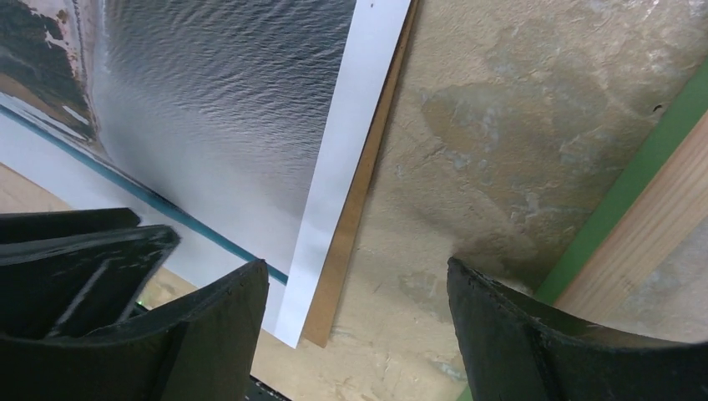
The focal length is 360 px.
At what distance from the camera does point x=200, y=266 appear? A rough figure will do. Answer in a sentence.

The depth is 23 cm.

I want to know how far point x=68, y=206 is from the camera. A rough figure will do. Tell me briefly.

About 27 cm.

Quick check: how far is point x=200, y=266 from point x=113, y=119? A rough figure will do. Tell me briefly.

Looks like 10 cm.

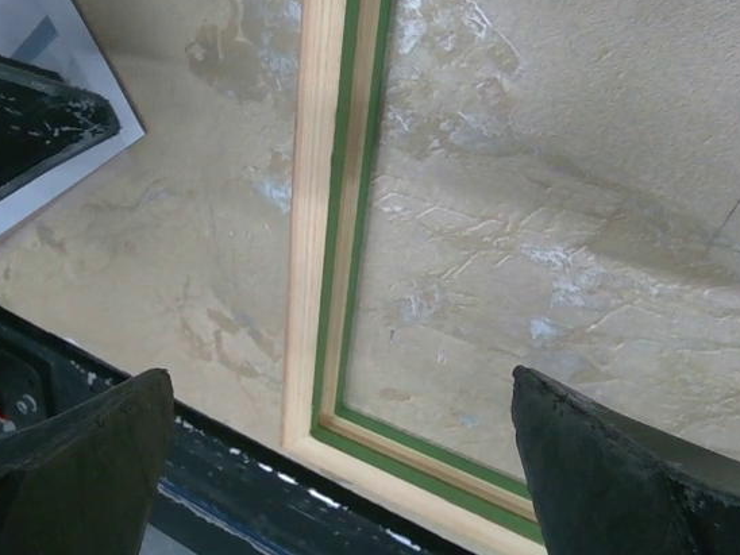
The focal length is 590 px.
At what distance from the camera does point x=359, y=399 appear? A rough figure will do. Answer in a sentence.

The depth is 26 cm.

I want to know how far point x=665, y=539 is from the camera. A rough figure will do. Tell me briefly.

About 8 cm.

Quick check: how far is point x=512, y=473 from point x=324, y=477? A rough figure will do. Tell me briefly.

Looks like 10 cm.

